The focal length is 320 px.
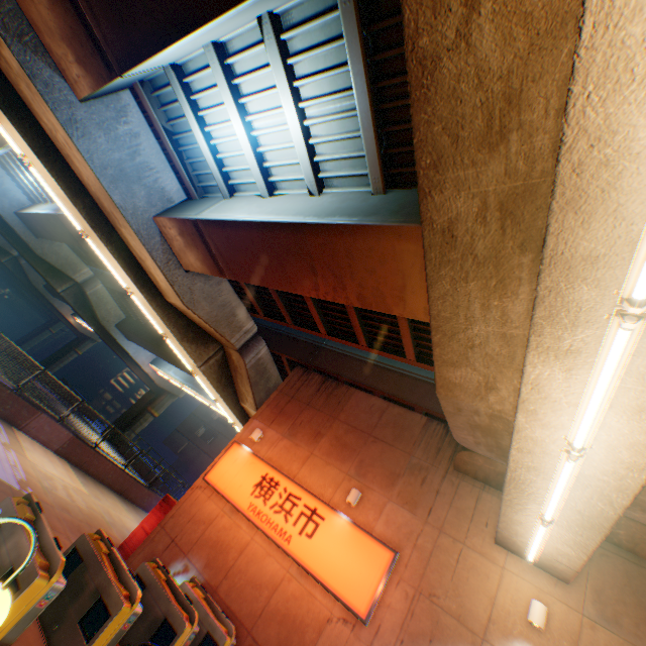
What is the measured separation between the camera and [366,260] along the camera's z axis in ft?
21.0

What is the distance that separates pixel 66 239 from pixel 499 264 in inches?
975

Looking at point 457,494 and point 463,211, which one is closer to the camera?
point 463,211

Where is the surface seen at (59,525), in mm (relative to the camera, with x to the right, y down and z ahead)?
(-7208, 5526, 8820)

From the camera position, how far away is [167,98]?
358 inches

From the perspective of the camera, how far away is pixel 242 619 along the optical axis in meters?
8.24

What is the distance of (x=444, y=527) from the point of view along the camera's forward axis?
28.0 feet

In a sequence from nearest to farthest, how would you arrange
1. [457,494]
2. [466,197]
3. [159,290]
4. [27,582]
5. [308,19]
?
[466,197] → [27,582] → [308,19] → [457,494] → [159,290]

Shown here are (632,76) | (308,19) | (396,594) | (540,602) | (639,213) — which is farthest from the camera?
(396,594)

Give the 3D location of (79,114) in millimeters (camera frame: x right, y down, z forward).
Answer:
(-6556, -5606, 8688)

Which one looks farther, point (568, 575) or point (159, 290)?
point (159, 290)

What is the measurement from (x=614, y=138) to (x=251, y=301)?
12661 millimetres

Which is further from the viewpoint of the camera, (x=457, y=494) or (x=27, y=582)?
(x=457, y=494)

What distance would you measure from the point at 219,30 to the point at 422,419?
11297 mm

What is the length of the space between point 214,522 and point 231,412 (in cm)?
723

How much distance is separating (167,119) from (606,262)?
11306 mm

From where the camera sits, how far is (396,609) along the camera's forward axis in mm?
7598

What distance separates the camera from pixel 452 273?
4.45 metres

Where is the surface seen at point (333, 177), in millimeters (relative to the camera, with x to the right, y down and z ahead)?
(242, -3332, 7379)

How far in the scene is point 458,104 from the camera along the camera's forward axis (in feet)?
10.4

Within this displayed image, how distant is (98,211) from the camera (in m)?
10.7

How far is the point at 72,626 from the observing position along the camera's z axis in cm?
521

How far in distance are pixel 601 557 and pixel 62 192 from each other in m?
17.4
